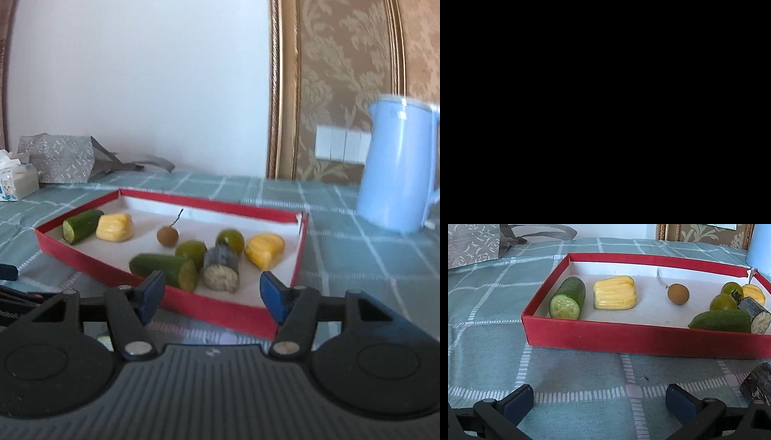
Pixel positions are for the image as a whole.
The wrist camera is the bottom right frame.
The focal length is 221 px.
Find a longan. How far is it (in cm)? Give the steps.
Pixel: (678, 294)
Edges: (678, 283), (678, 305)
Span in pixels = 305 - 283 = 22 px
Real span ≈ 2.6 cm
Distance from the camera = focal length * real span / span in pixels = 221 * 2.6 / 22 = 26.1 cm
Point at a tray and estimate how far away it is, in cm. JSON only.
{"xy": [661, 341], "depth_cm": 17.7}
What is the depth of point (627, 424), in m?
0.14
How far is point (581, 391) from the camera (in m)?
0.16
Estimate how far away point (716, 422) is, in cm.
7.7
